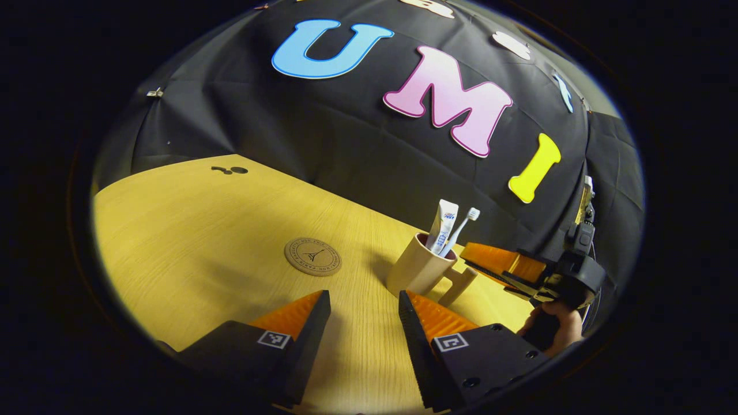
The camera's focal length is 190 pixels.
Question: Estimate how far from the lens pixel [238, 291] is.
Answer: Around 14.7 cm.

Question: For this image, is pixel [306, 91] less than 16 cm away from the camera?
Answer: no

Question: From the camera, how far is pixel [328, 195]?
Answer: It's roughly 55.9 cm from the lens.

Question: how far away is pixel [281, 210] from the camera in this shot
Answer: 35.3 cm, roughly.

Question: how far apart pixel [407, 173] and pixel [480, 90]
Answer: Just about 38.9 cm.

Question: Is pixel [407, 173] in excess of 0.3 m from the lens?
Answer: yes

